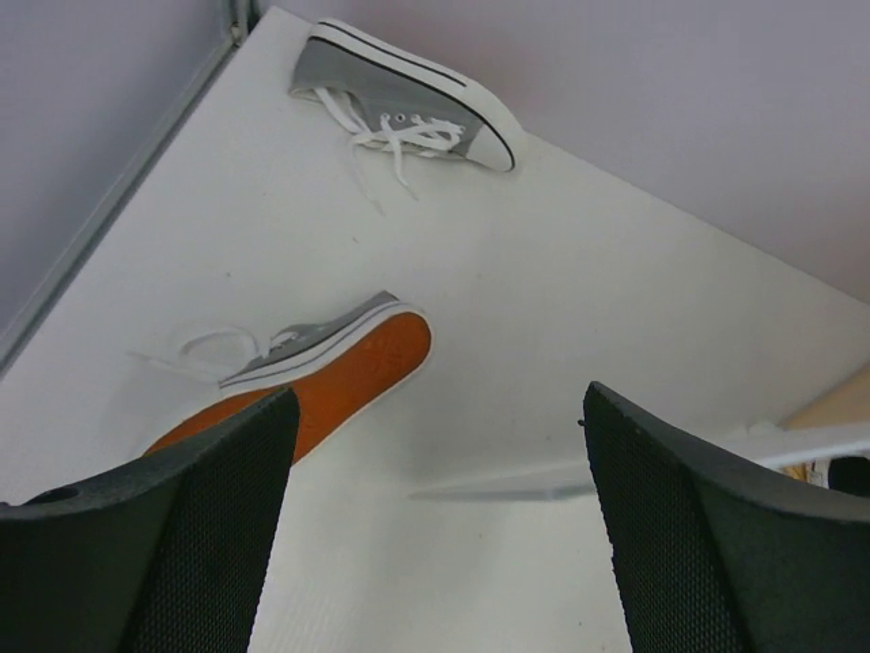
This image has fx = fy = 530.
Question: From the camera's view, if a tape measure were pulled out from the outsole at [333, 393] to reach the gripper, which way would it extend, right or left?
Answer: right

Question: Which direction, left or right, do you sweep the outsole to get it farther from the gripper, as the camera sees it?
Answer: left

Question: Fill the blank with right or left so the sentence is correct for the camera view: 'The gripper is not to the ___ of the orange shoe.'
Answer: left

